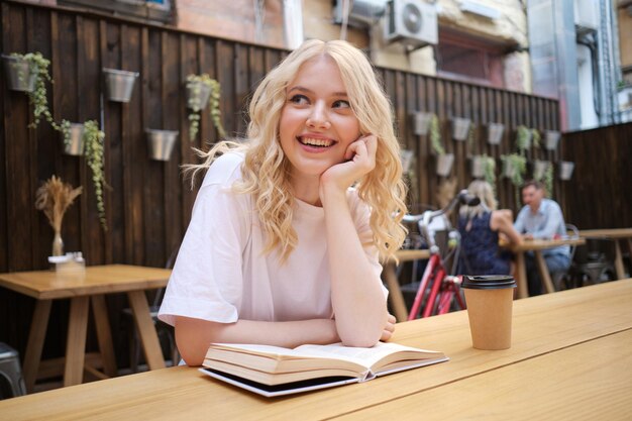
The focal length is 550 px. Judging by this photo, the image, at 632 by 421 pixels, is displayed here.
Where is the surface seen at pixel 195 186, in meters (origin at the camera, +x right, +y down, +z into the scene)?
(-1.01, -0.20, 4.57)

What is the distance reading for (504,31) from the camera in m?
7.81

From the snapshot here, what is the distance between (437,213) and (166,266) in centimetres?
217

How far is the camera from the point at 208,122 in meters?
4.63

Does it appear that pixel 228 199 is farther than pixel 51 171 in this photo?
No

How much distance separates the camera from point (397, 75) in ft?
19.8

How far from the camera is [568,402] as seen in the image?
761 mm

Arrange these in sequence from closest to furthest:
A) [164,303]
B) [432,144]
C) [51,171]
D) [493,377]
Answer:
1. [493,377]
2. [164,303]
3. [51,171]
4. [432,144]

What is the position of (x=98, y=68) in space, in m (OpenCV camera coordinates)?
(-1.62, -1.06, 4.07)

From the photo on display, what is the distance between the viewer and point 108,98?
4.02 m

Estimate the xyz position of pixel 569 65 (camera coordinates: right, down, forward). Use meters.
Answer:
(3.67, -2.10, 7.90)

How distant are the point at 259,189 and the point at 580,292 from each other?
1.12 metres

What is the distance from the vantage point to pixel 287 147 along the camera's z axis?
1.34 m

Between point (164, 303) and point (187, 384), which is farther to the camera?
point (164, 303)

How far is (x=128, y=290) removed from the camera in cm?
265

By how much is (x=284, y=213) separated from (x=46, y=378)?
10.6 feet

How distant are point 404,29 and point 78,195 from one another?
417 centimetres

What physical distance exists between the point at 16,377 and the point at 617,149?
7.53 m

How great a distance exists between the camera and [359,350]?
3.37 ft

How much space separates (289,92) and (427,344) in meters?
0.68

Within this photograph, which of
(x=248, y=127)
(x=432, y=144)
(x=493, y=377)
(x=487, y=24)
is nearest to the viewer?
(x=493, y=377)

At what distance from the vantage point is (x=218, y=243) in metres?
1.21

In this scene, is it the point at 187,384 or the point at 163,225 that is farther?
the point at 163,225
